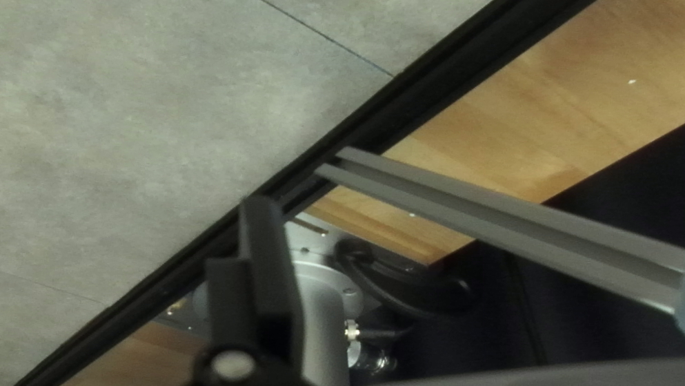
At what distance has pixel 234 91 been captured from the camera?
0.379 meters

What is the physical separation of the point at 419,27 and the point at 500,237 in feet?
0.337

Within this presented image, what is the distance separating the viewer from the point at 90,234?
47.9cm

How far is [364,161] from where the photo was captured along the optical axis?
0.402 meters

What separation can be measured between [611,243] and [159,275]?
12.61 inches

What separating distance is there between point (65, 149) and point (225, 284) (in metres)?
0.313

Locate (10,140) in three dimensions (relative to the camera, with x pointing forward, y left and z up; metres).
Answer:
(0.398, 0.187, 0.030)

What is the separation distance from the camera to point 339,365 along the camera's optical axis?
1.680ft

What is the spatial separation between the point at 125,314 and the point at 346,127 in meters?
0.248

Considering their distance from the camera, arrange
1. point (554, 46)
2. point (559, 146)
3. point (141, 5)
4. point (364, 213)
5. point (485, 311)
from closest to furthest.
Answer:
point (141, 5), point (554, 46), point (559, 146), point (364, 213), point (485, 311)

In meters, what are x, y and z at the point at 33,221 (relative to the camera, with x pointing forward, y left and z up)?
(0.463, 0.202, -0.018)

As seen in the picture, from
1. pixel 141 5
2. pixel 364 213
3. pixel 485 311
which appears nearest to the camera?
pixel 141 5

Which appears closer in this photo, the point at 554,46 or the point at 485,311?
the point at 554,46

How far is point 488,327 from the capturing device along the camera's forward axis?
0.604 metres

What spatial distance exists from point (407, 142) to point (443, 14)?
0.104m

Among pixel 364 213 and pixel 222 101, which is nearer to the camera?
pixel 222 101

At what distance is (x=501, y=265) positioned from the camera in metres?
0.572

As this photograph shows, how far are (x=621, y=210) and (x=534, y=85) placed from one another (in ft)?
0.739

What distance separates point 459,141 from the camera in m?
0.442

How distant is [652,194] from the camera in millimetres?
586

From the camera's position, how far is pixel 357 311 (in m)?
0.559

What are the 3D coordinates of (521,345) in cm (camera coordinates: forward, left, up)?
(60.3, -13.5, -11.8)

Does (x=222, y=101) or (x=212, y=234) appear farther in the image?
(x=212, y=234)
